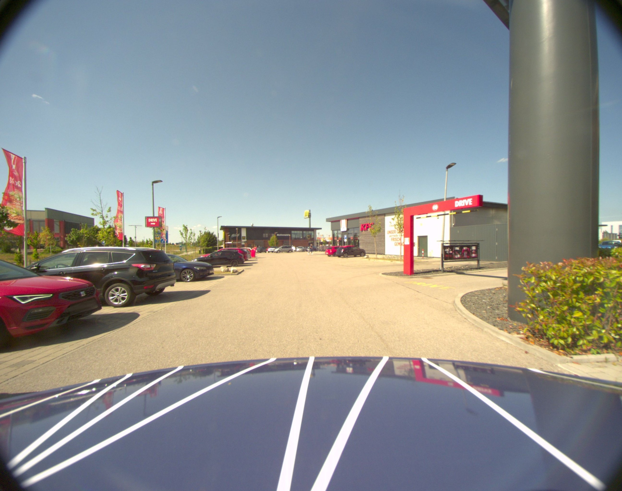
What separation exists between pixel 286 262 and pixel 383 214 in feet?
48.1

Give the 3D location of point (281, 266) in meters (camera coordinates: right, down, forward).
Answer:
(-2.55, 1.59, 18.42)

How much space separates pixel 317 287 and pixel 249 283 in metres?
3.68

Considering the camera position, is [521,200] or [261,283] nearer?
[521,200]

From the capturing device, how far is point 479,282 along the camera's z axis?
9.24m

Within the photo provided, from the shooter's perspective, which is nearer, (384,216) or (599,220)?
(599,220)

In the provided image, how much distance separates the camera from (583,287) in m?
2.71

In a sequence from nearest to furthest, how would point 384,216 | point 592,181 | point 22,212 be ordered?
point 592,181
point 22,212
point 384,216

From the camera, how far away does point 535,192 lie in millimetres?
4091

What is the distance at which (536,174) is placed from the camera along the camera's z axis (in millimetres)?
4078

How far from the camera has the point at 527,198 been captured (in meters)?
4.25

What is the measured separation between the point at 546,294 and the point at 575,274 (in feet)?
1.59

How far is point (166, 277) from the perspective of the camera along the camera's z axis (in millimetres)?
6962

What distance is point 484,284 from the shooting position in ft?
27.8

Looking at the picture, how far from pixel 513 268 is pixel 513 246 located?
0.45 meters

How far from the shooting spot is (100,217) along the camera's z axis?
15139 millimetres

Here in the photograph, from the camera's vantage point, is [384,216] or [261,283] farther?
[384,216]

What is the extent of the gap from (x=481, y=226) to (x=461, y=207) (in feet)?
43.5

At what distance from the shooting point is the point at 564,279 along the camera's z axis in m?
3.00

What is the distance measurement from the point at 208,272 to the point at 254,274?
10.4 ft

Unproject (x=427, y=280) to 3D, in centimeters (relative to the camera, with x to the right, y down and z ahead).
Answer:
(531, 148, 1008)

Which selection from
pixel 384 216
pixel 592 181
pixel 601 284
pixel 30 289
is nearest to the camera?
pixel 601 284

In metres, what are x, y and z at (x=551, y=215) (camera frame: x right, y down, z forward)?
(4.27, -0.58, 3.90)
